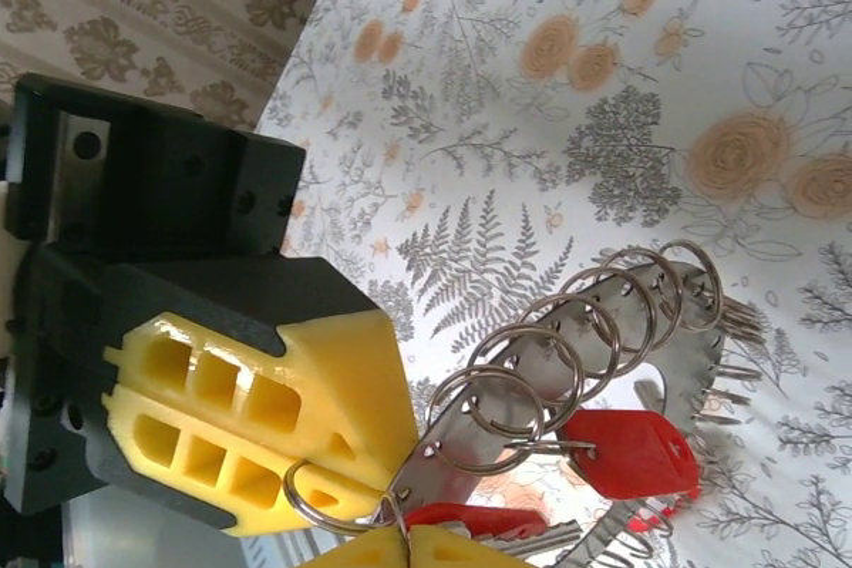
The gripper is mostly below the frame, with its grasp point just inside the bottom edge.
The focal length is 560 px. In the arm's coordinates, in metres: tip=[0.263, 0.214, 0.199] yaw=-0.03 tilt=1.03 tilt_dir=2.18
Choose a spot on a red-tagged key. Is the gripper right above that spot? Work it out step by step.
Red-tagged key: at (642, 459)
Spot straight below the gripper: (740, 530)
Gap right in the picture ≈ 0.013 m (as if seen from straight overhead; perspective puts the point's pixel left of the landing spot)
Gap up in the picture ≈ 0.019 m
Picture right, in the arm's axes = (cos(yaw), sin(yaw)) = (cos(-0.03), sin(-0.03)) = (1.000, -0.030)
Picture up, in the arm's axes = (-sin(yaw), cos(yaw)) = (0.030, 1.000)
Move = gap right × picture right + gap up × picture up = 0.013 × (1.000, -0.030) + 0.019 × (0.030, 1.000) = (0.014, 0.019) m
New position = tip + move = (0.263, 0.214) + (0.014, 0.019) = (0.277, 0.233) m
Length of the move = √(0.014² + 0.019²) = 0.024 m
Lined up (within 0.02 m)? 0.024 ≥ 0.02, so no
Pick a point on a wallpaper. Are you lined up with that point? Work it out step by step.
Wallpaper: at (497, 143)
Spot straight below the gripper: (740, 530)
Gap right in the picture ≈ -0.096 m
Gap up in the picture ≈ 0.238 m
Picture right, in the arm's axes = (cos(yaw), sin(yaw)) = (cos(-0.03), sin(-0.03)) = (1.000, -0.030)
Picture up, in the arm's axes = (-sin(yaw), cos(yaw)) = (0.030, 1.000)
Move = gap right × picture right + gap up × picture up = -0.096 × (1.000, -0.030) + 0.238 × (0.030, 1.000) = (-0.089, 0.241) m
New position = tip + move = (0.263, 0.214) + (-0.089, 0.241) = (0.174, 0.455) m
Length of the move = √((-0.089)² + 0.241²) = 0.257 m
Lined up (within 0.02 m)? 0.257 ≥ 0.02, so no
